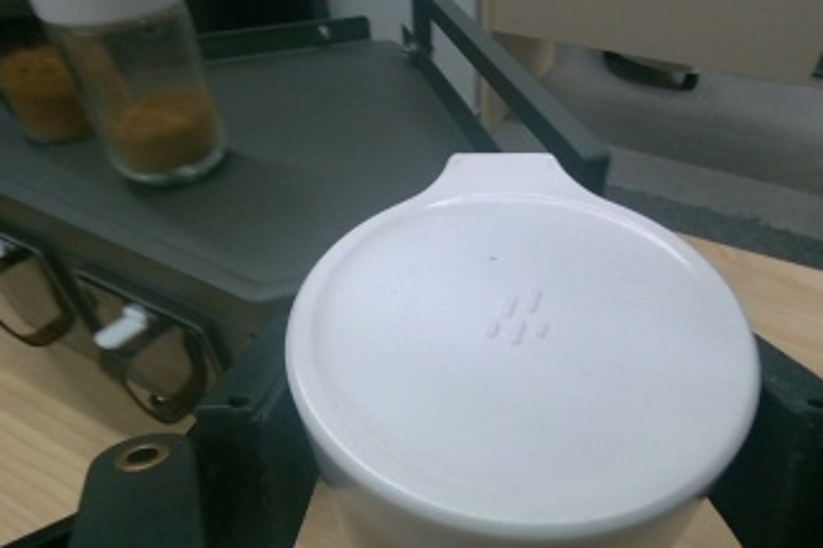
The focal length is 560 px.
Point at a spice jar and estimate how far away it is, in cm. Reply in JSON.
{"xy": [126, 39], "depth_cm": 24.6}
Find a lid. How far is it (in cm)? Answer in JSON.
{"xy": [523, 358], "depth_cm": 7.0}
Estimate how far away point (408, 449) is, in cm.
6.2
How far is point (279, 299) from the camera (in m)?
0.20
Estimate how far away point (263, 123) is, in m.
0.36
